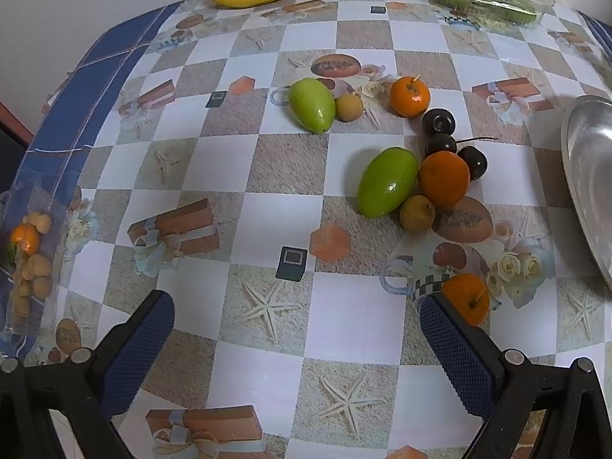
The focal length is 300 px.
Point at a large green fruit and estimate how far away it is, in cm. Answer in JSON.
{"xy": [387, 182], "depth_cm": 19.5}
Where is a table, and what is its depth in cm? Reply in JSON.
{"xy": [242, 165], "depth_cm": 26.1}
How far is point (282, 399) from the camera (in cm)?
17.4
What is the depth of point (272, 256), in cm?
22.0
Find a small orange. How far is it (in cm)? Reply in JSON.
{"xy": [409, 96], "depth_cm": 22.4}
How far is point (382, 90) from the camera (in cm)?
26.4
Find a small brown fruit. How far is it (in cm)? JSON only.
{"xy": [416, 212], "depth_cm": 19.0}
